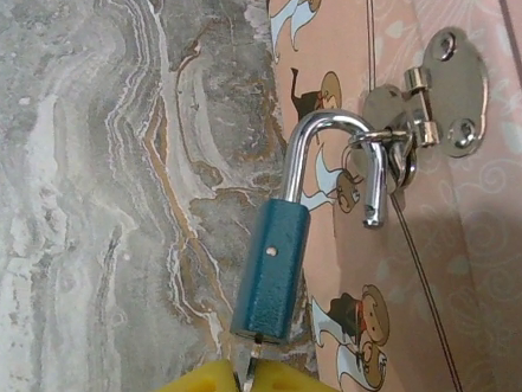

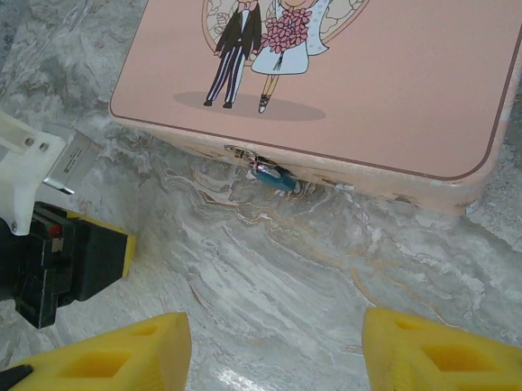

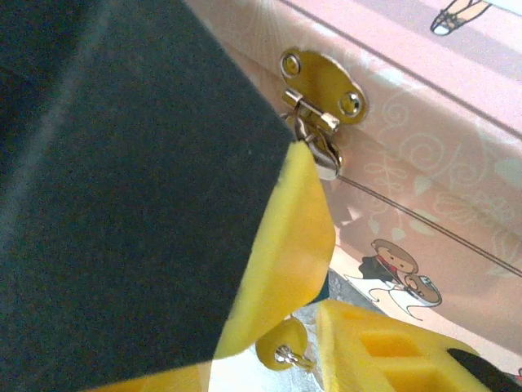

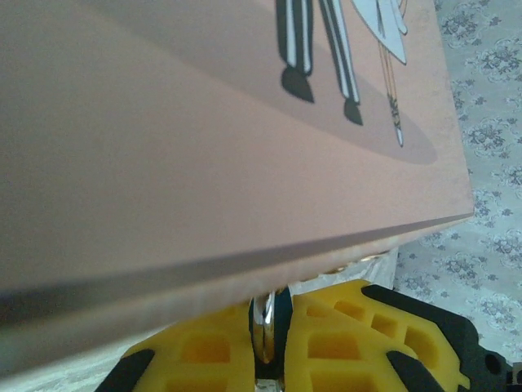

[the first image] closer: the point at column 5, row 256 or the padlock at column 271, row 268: The padlock at column 271, row 268
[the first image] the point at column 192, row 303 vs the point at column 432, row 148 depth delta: 4.2 cm
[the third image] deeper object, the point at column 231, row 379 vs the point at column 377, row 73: The point at column 231, row 379
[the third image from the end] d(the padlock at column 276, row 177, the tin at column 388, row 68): 9.4 cm
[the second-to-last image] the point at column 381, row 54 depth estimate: 6.7 cm
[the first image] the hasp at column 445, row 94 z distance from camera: 8.4 cm
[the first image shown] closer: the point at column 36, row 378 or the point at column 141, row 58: The point at column 36, row 378
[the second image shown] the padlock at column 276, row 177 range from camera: 22.3 cm
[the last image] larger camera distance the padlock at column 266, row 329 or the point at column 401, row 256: The point at column 401, row 256
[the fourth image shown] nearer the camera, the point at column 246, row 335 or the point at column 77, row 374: The point at column 246, row 335
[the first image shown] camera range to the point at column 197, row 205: 13.9 cm
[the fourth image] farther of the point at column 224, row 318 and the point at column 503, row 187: The point at column 503, row 187
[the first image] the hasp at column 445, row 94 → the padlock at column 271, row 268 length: 4.4 cm
